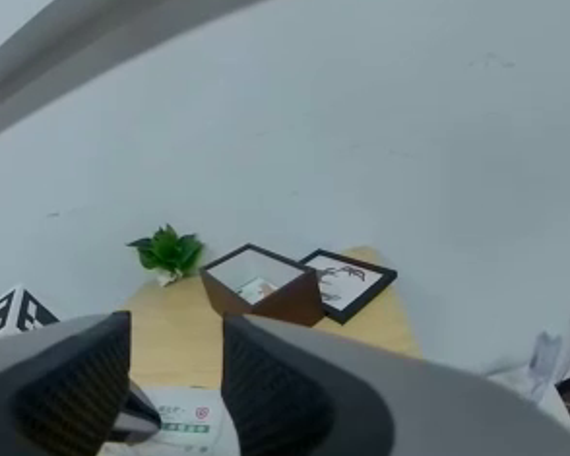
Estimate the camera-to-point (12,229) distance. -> 81.5 centimetres
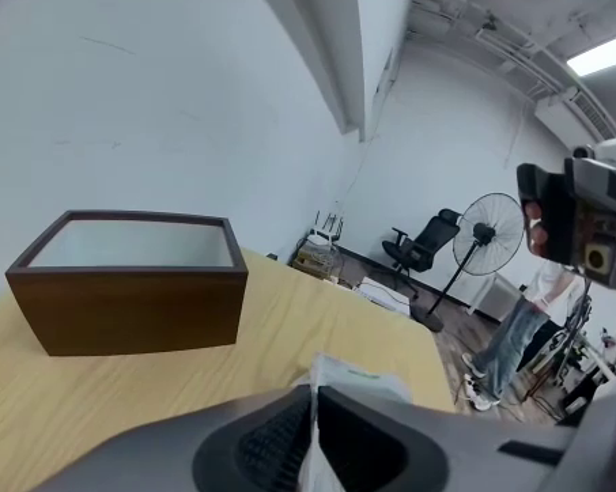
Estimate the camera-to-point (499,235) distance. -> 142.8 centimetres
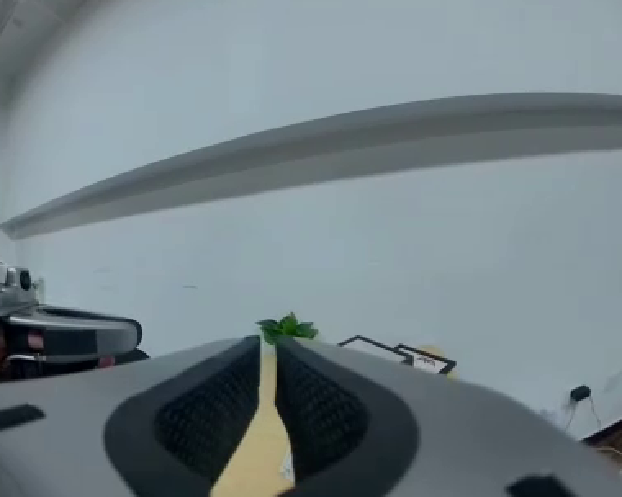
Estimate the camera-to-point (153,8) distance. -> 73.9 centimetres
